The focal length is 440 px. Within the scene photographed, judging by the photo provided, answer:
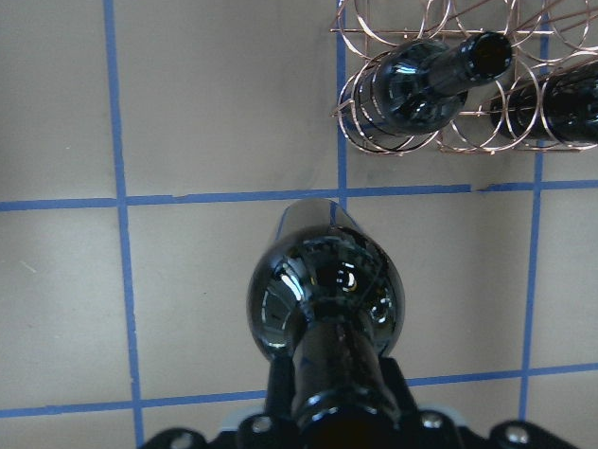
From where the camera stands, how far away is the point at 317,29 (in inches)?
18.50

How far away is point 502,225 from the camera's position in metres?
0.525

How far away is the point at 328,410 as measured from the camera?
4.20 inches

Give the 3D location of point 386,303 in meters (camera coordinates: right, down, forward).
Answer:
(0.037, 0.033, 0.182)

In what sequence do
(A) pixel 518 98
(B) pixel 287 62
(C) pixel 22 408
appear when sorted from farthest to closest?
(C) pixel 22 408 > (B) pixel 287 62 > (A) pixel 518 98

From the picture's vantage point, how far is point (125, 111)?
0.466 m

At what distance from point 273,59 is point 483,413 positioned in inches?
19.98

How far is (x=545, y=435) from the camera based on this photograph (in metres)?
0.104

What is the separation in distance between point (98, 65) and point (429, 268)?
0.431 meters

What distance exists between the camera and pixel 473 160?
1.671ft

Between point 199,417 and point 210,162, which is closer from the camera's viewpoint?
point 210,162

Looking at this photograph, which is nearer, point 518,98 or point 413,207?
point 518,98

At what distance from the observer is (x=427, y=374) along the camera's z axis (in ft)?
1.792

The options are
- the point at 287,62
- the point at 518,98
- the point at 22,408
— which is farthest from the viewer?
the point at 22,408

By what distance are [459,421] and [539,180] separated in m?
0.318

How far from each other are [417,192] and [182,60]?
29.9cm

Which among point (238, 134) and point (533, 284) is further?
point (533, 284)

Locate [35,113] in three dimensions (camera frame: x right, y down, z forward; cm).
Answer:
(-27.5, -11.6, 45.7)

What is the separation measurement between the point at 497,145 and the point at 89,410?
1.865ft

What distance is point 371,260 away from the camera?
0.608 feet

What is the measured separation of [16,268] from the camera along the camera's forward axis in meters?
0.480

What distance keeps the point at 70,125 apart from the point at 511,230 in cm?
51.5

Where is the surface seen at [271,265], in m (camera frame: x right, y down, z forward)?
(-0.012, 0.018, 0.191)
